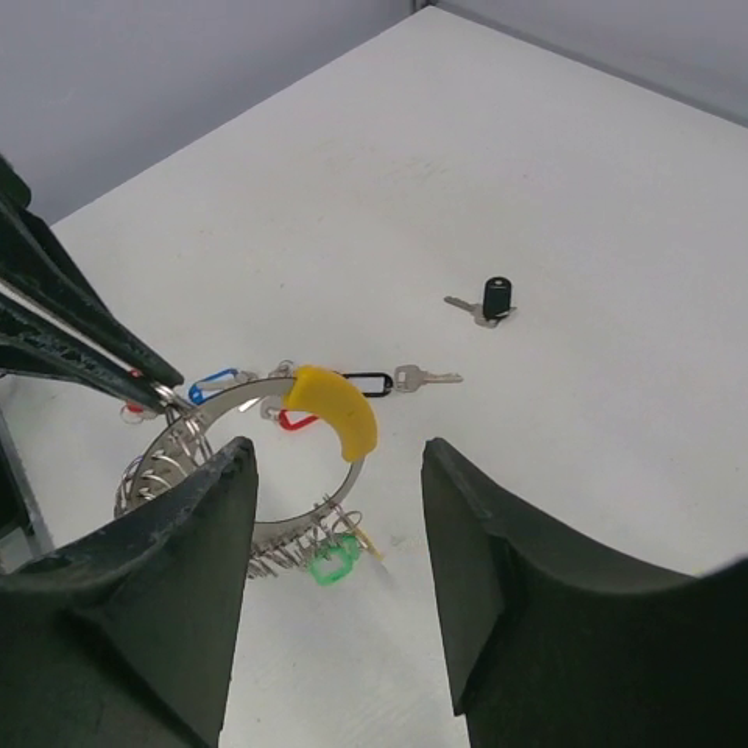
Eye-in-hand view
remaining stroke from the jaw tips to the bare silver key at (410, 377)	22.1 cm.
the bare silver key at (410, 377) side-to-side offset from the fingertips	Right by 5.2 cm.
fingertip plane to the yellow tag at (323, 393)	4.4 cm.
